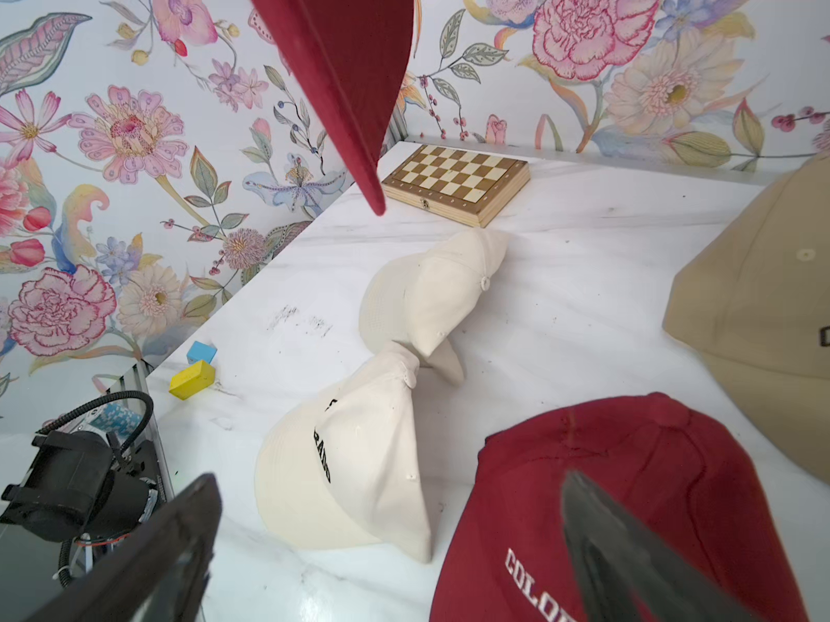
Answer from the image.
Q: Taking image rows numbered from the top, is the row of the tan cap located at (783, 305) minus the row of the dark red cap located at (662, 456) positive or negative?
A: Negative
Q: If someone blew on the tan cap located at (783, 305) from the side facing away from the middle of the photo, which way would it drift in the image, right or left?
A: Left
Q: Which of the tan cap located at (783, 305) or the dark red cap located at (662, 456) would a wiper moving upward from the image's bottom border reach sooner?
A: The dark red cap
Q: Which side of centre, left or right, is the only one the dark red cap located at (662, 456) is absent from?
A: Left
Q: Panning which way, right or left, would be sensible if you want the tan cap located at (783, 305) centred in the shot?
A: Right
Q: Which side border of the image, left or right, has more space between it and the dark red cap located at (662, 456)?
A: Left
